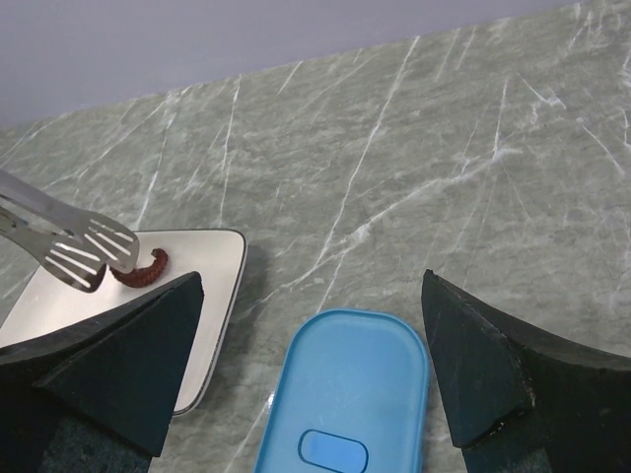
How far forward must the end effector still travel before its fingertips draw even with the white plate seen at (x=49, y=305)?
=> Counting only the direction the gripper points, the white plate is ahead of the jaw tips by 11.1 centimetres.
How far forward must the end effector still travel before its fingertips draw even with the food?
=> Counting only the direction the gripper points, the food is ahead of the jaw tips by 11.8 centimetres.
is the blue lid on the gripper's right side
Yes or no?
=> yes
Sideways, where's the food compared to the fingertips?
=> Taken left-right from the claw, the food is located 16.4 centimetres left.
